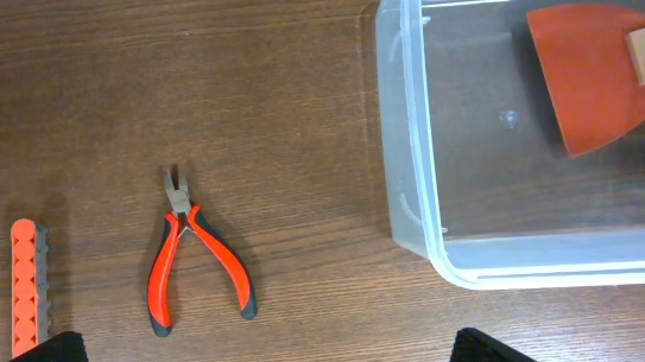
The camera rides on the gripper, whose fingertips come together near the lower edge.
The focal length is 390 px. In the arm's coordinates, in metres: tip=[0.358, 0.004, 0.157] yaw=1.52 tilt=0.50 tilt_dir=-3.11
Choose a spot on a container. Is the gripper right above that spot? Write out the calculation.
Container: at (523, 217)
Spot straight below the gripper: (280, 274)
Error right in the picture ≈ 0.164 m
Error up in the picture ≈ 0.040 m
Picture right, in the arm's axes = (cos(yaw), sin(yaw)) = (cos(1.52), sin(1.52)) = (0.051, 0.999)
Picture up, in the arm's axes = (-sin(yaw), cos(yaw)) = (-0.999, 0.051)
Move = error right × picture right + error up × picture up = 0.164 × (0.051, 0.999) + 0.040 × (-0.999, 0.051) = (-0.032, 0.166) m
Goal = tip + move = (0.358, 0.004) + (-0.032, 0.166) = (0.326, 0.170) m
Distance to move = √((-0.032)² + 0.166²) = 0.169 m
Lined up (within 0.02 m)? 0.169 ≥ 0.02, so no
